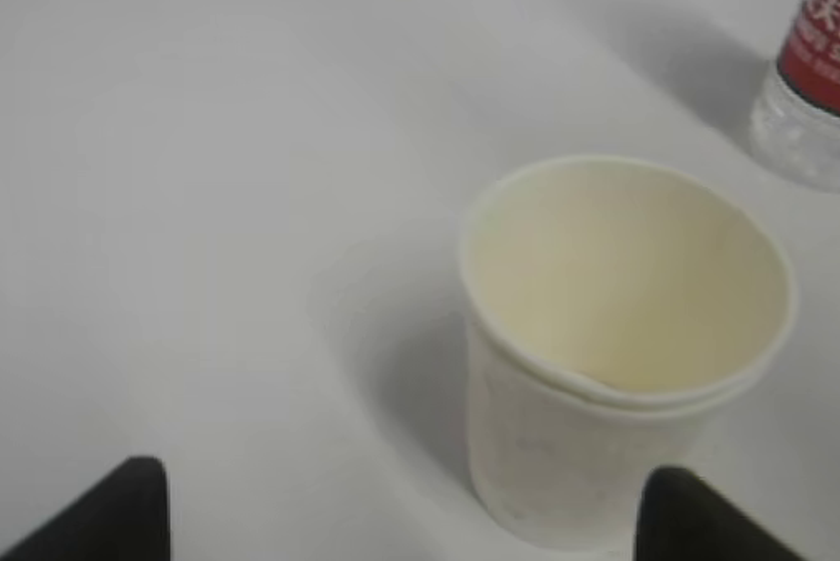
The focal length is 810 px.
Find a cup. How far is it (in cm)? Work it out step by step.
Pixel: (584, 237)
Edges: (470, 460), (706, 189)
Apparent size = √((706 - 470)² + (460 - 189)²) = 359 px
Actual size ≈ 8.6 cm
Distance from the camera = focal length × actual size / apparent size = 810 × 8.6 / 359 = 19.4 cm
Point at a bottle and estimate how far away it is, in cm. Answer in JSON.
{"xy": [837, 118], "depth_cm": 27.9}
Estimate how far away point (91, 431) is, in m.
0.23
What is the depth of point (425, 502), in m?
0.21
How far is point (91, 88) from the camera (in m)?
0.34
